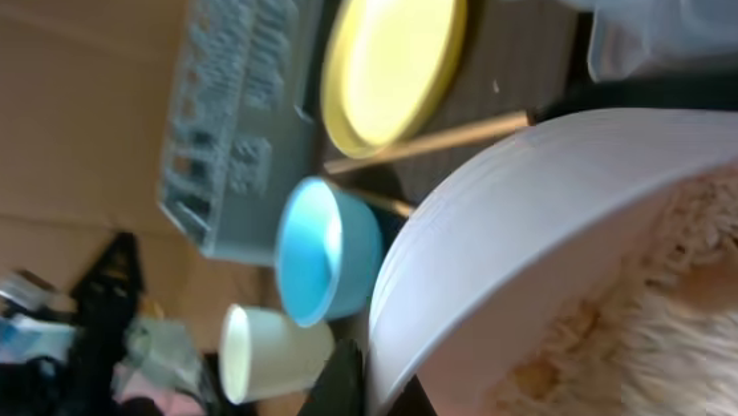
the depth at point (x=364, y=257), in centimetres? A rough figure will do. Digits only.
33
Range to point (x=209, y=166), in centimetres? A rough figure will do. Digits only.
83
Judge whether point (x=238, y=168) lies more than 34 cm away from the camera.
Yep.
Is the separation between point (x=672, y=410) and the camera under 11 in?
Yep.
